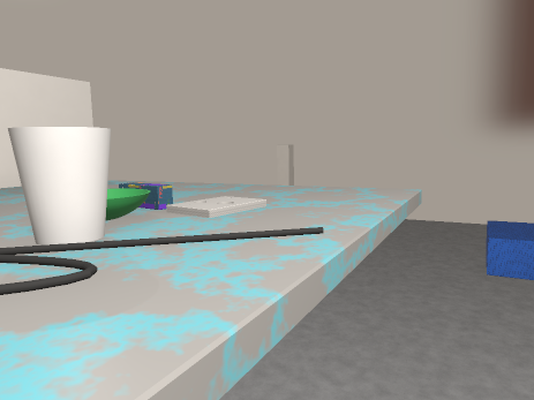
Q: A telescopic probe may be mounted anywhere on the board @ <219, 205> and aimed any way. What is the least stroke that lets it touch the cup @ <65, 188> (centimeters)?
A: 12
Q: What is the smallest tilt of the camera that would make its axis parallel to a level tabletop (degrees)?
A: 7
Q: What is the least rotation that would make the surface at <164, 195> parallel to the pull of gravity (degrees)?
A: 0
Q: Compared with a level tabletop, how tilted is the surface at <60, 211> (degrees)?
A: 83
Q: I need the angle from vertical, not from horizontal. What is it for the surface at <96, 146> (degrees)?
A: 7
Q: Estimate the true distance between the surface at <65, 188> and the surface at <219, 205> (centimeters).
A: 21
